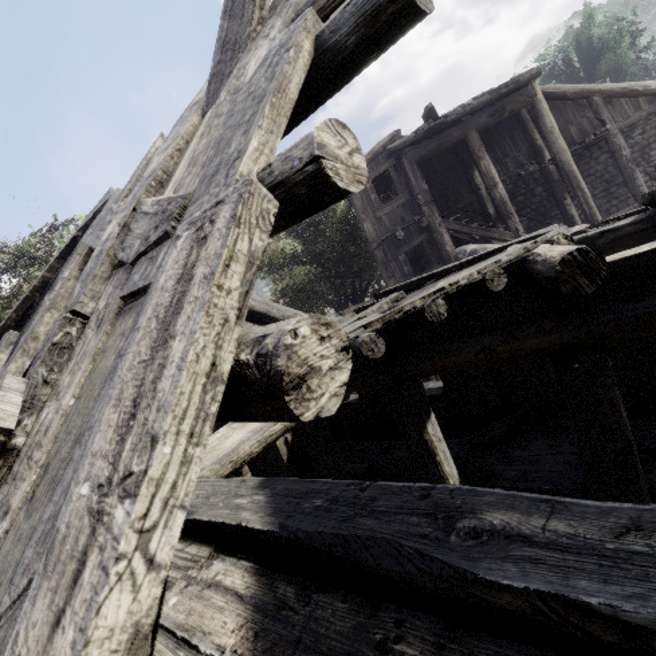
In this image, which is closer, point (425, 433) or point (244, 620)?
point (244, 620)

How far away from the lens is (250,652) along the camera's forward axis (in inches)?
53.2

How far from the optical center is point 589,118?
647 inches

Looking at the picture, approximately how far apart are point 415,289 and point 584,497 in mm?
3652

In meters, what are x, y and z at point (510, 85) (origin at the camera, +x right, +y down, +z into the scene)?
(5.87, -7.77, 14.47)

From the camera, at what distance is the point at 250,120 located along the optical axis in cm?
173

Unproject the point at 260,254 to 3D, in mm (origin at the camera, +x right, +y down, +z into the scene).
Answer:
(-156, -167, 1003)

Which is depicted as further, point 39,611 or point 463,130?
point 463,130

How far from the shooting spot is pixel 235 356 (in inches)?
38.0

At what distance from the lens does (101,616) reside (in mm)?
651

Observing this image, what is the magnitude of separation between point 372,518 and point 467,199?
17496mm

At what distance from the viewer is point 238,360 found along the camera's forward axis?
37.2 inches

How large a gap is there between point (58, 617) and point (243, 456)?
3155mm

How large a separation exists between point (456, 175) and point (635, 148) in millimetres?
6334

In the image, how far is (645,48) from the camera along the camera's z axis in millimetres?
33914

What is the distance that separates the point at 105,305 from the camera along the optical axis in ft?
6.82

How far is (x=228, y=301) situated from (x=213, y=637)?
1330mm

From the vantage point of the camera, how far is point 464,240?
17.5 meters

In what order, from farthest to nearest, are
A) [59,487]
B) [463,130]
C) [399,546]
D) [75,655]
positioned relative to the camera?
[463,130] → [399,546] → [59,487] → [75,655]

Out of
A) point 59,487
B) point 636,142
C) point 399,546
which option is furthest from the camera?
point 636,142

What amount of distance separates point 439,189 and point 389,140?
316 cm

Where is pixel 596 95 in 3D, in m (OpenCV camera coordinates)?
(9.71, -8.34, 16.26)

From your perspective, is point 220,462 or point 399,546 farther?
point 220,462
